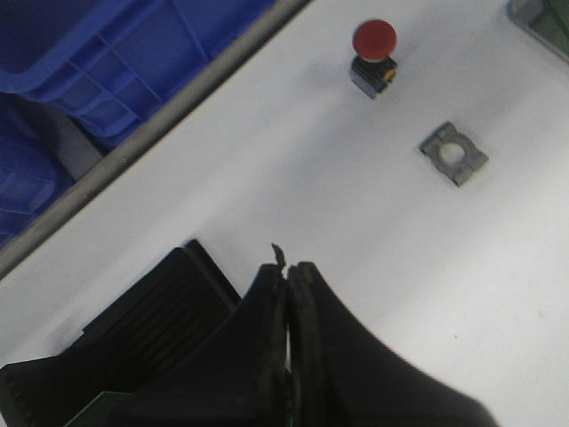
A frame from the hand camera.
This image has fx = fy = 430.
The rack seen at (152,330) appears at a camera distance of 399 mm.
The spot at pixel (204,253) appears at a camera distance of 441 mm.
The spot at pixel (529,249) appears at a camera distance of 395 mm.
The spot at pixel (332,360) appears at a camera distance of 72 mm.
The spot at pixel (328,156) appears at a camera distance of 449 mm.
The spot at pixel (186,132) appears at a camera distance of 481 mm.
